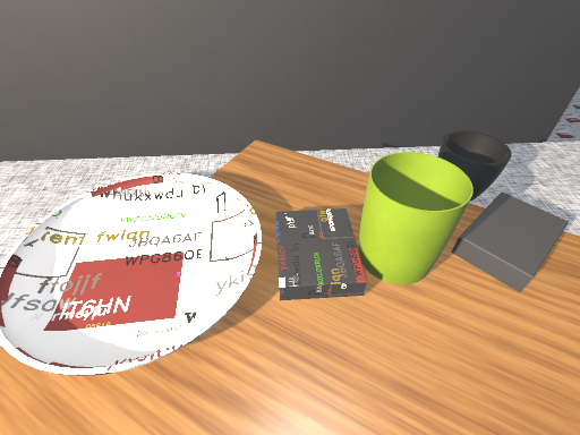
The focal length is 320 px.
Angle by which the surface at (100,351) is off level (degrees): 23
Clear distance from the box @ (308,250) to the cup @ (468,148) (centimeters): 11.1
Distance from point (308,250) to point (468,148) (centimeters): 22.1
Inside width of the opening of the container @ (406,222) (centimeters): 6.8
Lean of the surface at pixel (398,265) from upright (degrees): 4
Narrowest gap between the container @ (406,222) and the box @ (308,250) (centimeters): 0.3
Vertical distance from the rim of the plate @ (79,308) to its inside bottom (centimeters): 1.7
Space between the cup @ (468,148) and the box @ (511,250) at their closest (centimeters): 1.1
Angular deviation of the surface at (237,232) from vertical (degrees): 67
